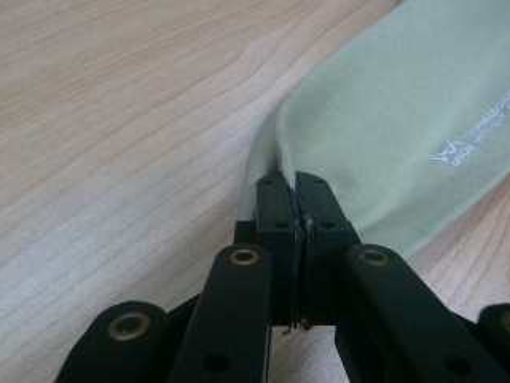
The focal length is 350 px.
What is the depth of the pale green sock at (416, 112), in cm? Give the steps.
Real size ≈ 6.9 cm
Opposite edges: (355, 39), (483, 192)
Apparent size = √((483 − 355)² + (192 − 39)²) = 199 px
Depth = focal length × real size ÷ apparent size = 350 × 6.9 ÷ 199 = 12.1 cm
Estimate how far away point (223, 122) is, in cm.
12.8
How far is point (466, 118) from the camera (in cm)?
12.2
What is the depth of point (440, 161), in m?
0.113
